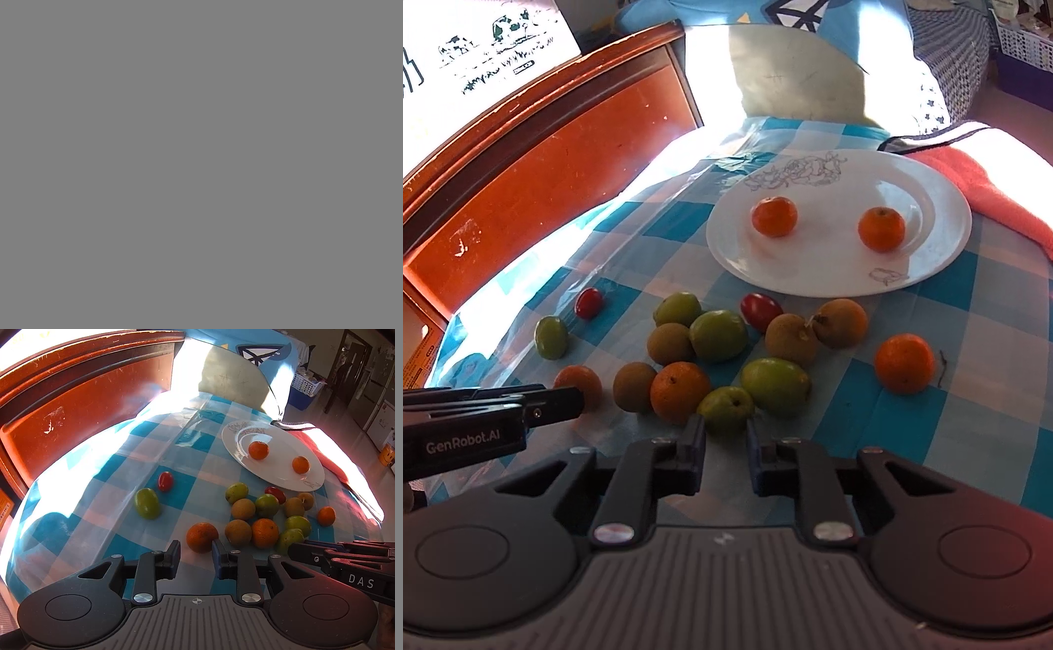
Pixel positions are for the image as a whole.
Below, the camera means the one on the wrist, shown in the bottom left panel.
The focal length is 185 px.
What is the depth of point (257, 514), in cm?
21.5
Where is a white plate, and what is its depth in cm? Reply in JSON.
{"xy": [284, 471], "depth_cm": 27.7}
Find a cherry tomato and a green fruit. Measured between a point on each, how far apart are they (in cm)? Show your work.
Cherry tomato: at (165, 481), depth ≈ 21.9 cm
Green fruit: at (147, 503), depth ≈ 18.8 cm
Difference across the image ≈ 2.9 cm
Depth difference = 21.9 - 18.8 = 3.1 cm
Straight-line distance = √(difference across the image² + depth difference²) = √(2.9² + 3.1²) = 4.2 cm
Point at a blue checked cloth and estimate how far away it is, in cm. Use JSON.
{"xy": [104, 487], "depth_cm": 21.6}
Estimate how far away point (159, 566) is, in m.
0.10
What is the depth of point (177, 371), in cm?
41.9
